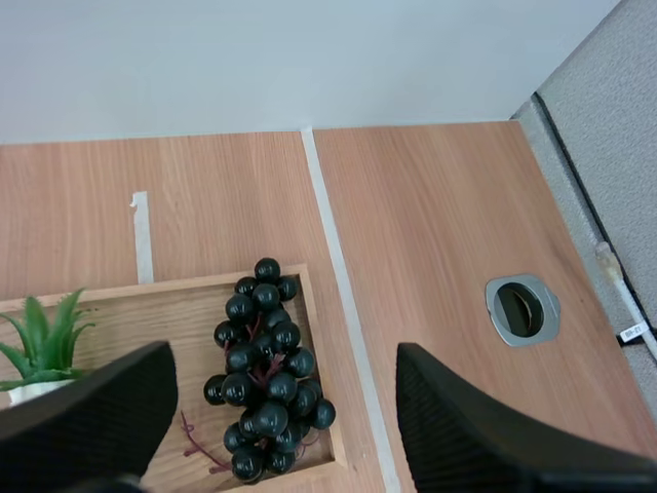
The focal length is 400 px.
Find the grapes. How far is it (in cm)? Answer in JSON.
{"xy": [265, 371], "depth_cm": 27.8}
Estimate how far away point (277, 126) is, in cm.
40.1
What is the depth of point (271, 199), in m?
0.375
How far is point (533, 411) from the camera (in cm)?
35.4
